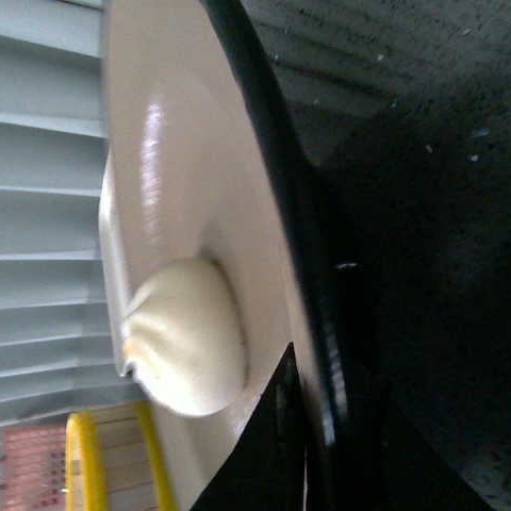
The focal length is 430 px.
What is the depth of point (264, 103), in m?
0.065
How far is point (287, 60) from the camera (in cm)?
18.2
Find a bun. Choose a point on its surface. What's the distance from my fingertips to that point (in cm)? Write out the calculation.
Where the fingertips would meet: at (302, 355), depth: about 10.0 cm
Bun: at (190, 341), depth: about 14.9 cm
Ahead = object depth - fingertip depth = 14.9 - 10.0 = 4.9 cm
Right of the fingertips: about -3.6 cm
Down from the fingertips: about 0.6 cm
Straight-line distance = sqrt(ahead^2 + right^2 + down^2) = sqrt(4.9^2 + (-3.6)^2 + 0.6^2) = 6.1 cm
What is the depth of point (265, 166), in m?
0.065
